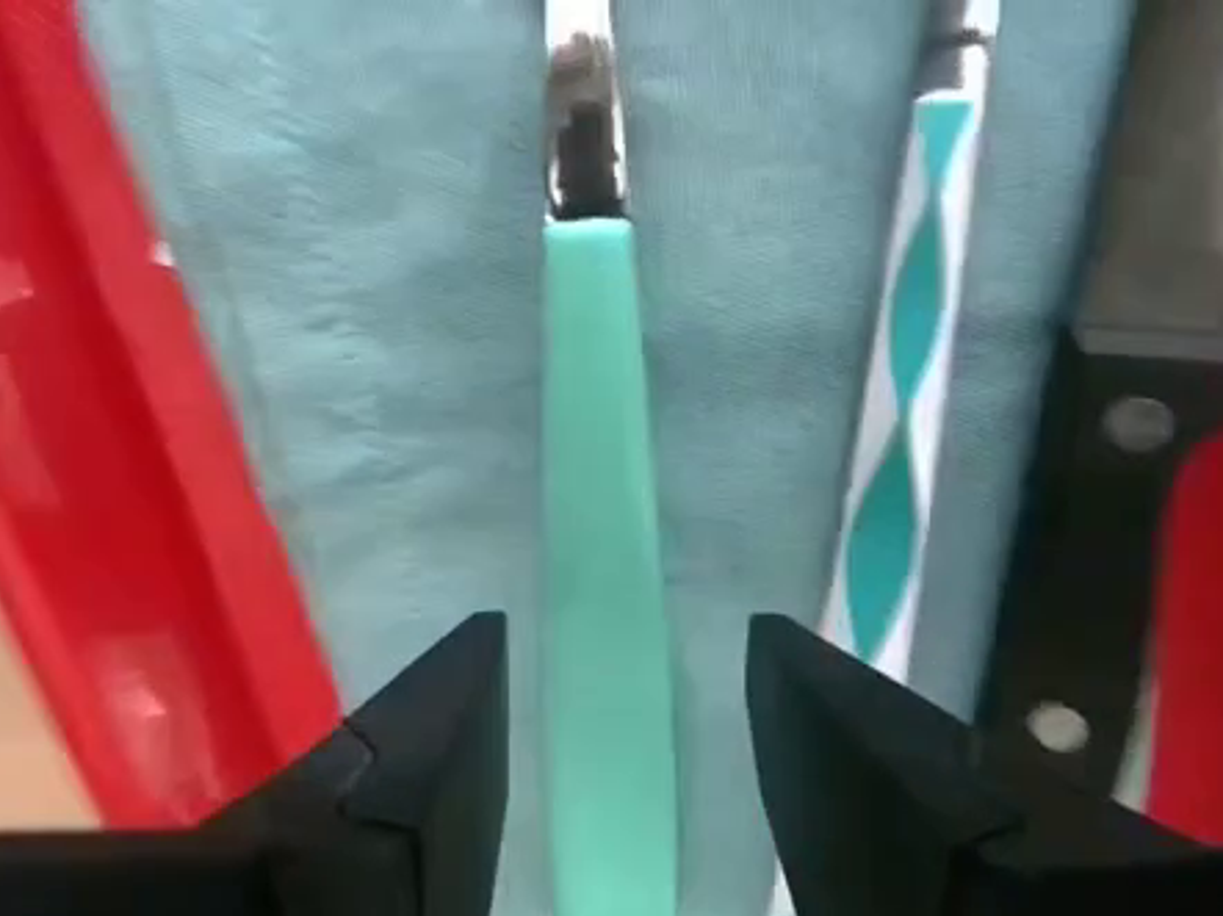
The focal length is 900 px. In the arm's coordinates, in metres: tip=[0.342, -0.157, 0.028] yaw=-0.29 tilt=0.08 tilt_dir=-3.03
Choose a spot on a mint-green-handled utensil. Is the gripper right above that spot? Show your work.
Mint-green-handled utensil: pixel (607, 557)
Spot straight below the gripper: (642, 615)
Offset right in the image: about -0.005 m
Offset up in the image: about 0.009 m
Image right, in the arm's axes = (cos(yaw), sin(yaw)) = (cos(-0.29), sin(-0.29)) = (0.958, -0.286)
Image up, in the arm's axes = (-sin(yaw), cos(yaw)) = (0.286, 0.958)
Move = offset right * image right + offset up * image up = -0.005 * (0.958, -0.286) + 0.009 * (0.286, 0.958) = (-0.002, 0.010) m
Target = tip + move = (0.342, -0.157) + (-0.002, 0.010) = (0.340, -0.147) m
Distance to move = sqrt((-0.002)^2 + 0.010^2) = 0.010 m
Lined up (within 0.02 m)? 0.010 < 0.02, so yes
